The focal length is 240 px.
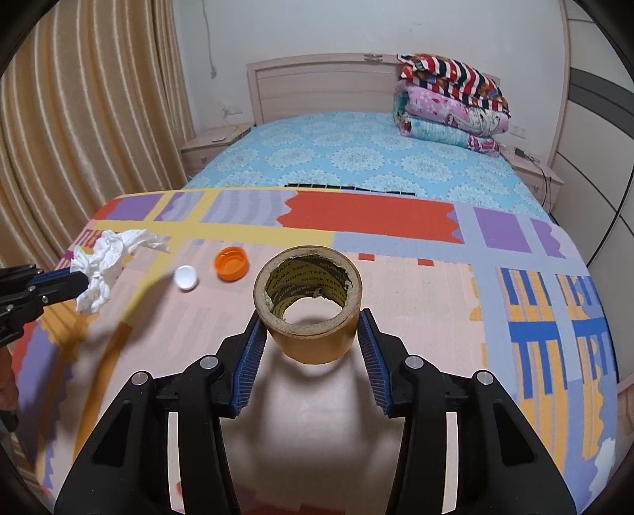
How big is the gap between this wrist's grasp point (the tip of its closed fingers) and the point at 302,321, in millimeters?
40

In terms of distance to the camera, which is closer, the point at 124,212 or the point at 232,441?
the point at 232,441

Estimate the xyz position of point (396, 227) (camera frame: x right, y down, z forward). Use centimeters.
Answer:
(7.5, -2.9, 22.1)

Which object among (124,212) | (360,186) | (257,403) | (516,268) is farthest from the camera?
(360,186)

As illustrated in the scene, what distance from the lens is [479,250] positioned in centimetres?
19.2

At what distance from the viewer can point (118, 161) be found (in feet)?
3.440

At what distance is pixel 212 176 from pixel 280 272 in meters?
1.062

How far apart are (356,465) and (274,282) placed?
0.374 ft

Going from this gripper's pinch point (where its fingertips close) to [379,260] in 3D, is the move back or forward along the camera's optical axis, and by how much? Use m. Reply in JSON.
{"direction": "forward", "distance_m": 0.068}

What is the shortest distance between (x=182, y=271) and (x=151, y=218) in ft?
0.519

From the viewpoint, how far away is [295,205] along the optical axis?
25.8 centimetres

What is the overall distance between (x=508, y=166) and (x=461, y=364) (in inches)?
54.95

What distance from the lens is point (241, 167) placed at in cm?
98.8

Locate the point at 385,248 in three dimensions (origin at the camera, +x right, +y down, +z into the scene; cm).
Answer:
(5.9, -0.9, 20.4)

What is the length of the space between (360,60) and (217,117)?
48.77 inches

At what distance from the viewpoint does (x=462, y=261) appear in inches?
7.32

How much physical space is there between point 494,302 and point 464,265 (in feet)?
0.142

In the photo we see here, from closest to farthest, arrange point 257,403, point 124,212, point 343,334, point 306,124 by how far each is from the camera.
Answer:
point 343,334 < point 257,403 < point 124,212 < point 306,124

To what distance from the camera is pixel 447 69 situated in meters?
0.806

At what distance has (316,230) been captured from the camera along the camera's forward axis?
0.228 meters

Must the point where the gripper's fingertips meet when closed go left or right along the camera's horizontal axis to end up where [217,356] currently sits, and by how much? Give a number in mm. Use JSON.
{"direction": "left", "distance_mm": 38}

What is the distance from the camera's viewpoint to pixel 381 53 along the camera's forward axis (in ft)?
3.630

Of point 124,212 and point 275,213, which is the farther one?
point 124,212

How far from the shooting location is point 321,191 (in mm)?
271

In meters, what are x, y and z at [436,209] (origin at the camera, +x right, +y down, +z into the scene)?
(0.127, -0.052, 0.234)

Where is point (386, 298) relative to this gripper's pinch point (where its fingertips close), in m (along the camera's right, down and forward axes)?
(0.051, -0.007, 0.043)

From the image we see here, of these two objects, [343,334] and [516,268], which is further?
[516,268]
